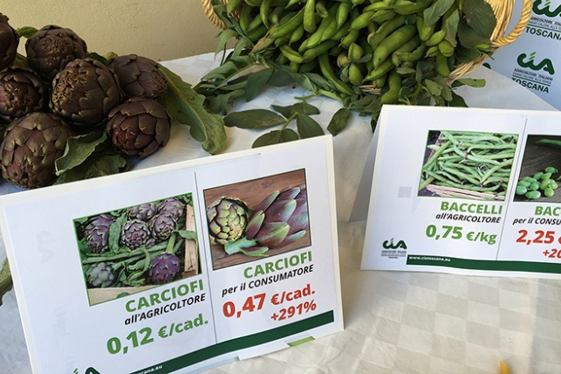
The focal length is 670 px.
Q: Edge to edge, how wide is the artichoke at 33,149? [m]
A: About 0.081 metres.
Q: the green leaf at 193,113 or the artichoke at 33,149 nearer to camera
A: The artichoke.
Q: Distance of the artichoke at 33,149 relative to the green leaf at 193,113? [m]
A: About 0.195 metres.
